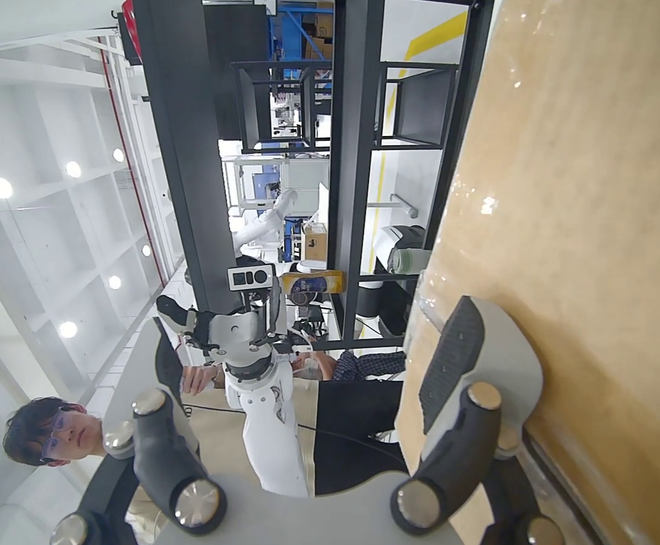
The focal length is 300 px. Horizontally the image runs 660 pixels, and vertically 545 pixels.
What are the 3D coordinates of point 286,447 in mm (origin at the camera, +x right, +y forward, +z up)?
(-67, 444, -266)

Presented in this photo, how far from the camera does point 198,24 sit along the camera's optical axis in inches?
24.38

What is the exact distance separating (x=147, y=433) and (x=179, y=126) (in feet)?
1.920

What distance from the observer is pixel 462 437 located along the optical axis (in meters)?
0.065

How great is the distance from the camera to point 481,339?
0.254 feet

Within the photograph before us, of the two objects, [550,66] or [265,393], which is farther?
[265,393]

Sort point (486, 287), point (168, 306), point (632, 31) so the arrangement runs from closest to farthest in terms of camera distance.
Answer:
point (632, 31) < point (486, 287) < point (168, 306)

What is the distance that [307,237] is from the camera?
176.9cm

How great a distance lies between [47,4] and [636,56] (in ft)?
15.186

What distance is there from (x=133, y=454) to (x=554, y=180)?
134 mm

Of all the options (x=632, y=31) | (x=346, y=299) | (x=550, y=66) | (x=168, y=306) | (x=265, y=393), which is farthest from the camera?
(x=346, y=299)

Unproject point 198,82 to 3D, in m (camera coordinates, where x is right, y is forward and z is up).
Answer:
(-0.281, 0.622, 0.405)

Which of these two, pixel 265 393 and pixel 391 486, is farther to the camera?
pixel 265 393

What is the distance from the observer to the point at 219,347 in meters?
0.332

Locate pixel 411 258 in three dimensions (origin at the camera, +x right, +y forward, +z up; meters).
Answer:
(0.231, 0.851, 0.041)

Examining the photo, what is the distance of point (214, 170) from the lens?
72.8 centimetres

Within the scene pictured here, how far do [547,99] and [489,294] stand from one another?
0.213ft

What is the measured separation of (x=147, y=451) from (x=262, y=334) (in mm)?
281

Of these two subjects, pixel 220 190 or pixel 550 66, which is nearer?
pixel 550 66

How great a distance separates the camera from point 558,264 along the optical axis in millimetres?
83

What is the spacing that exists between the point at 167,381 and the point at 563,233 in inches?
4.86

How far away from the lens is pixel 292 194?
1568mm

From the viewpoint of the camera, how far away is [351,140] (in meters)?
0.590
